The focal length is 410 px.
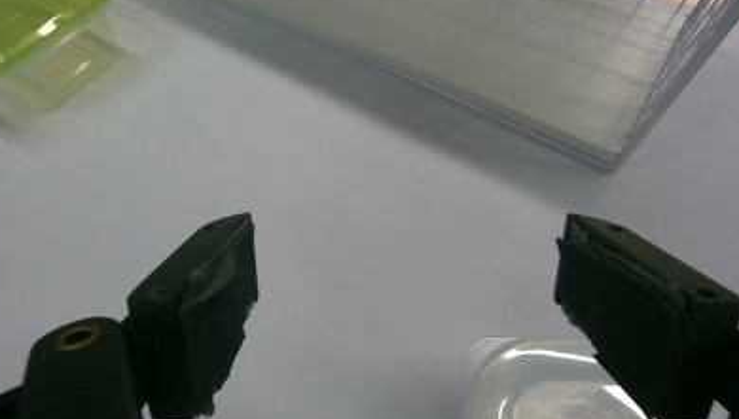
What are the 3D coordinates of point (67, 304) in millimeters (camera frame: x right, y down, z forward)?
(-172, 54, 233)

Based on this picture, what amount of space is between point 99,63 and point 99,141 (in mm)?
86

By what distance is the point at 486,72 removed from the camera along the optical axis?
0.946 ft

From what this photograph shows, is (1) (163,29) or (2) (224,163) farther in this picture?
(1) (163,29)

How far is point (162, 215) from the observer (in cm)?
25.9

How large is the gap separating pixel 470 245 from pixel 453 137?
0.263 ft

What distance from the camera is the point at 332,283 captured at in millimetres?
231

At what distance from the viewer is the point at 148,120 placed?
0.301 metres

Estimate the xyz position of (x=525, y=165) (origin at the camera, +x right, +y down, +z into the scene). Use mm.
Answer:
(100, -28, 264)

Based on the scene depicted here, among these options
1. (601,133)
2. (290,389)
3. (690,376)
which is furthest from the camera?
(601,133)

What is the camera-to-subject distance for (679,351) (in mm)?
64

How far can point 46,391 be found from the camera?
0.170ft

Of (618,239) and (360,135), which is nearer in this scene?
(618,239)

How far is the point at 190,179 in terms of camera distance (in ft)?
0.895

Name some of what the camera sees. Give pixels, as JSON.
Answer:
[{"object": "clear plastic container", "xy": [529, 393]}, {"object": "green lid", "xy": [16, 16]}]

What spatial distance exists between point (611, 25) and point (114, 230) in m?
0.373

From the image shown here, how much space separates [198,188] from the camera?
26.8 cm

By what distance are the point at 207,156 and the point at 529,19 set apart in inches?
10.17
